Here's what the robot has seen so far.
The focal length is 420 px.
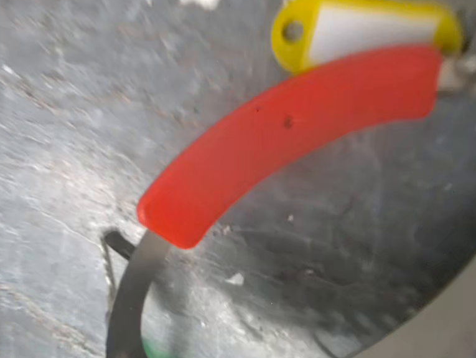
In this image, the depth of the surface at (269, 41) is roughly 0.139 m.
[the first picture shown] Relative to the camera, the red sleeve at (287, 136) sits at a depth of 0.107 m.
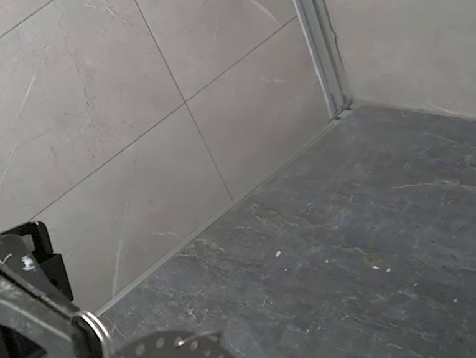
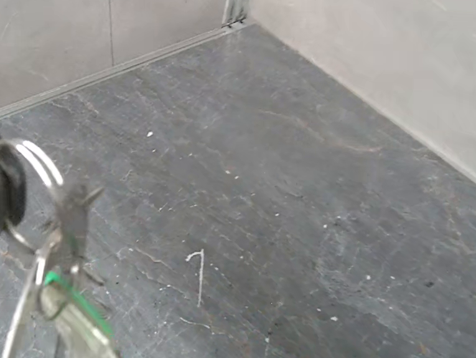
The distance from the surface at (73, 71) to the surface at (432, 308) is 0.631 m.
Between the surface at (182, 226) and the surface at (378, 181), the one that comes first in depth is the surface at (182, 226).
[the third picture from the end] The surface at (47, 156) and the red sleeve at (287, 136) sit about 0.095 m from each other.
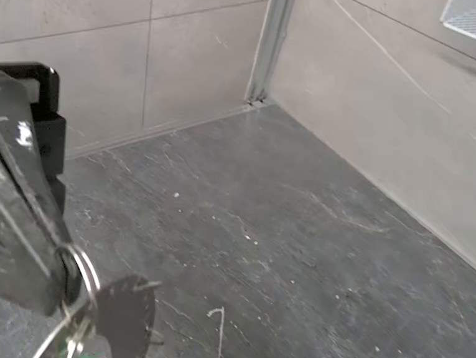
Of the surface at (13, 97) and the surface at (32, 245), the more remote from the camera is the surface at (13, 97).
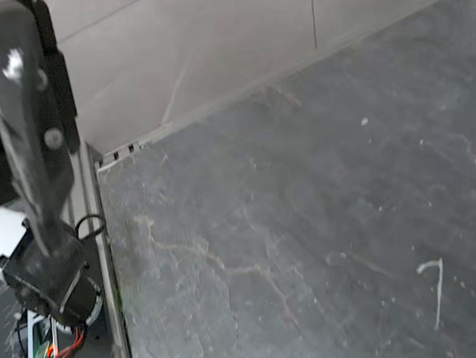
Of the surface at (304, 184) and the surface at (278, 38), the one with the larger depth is the surface at (278, 38).
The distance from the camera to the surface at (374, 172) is 0.560 m.
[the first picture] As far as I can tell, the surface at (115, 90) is 0.145 m from the camera.
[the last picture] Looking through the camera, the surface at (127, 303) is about 0.506 m away.
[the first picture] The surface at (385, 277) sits 0.146 m from the camera.
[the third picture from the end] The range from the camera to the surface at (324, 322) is 0.483 m.
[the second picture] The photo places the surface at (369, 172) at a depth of 0.707 m.
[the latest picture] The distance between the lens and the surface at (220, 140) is 0.651 m.
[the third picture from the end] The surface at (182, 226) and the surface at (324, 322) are 0.185 m apart.
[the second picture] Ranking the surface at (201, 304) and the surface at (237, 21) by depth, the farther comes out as the surface at (237, 21).
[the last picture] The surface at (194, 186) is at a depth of 0.605 m.
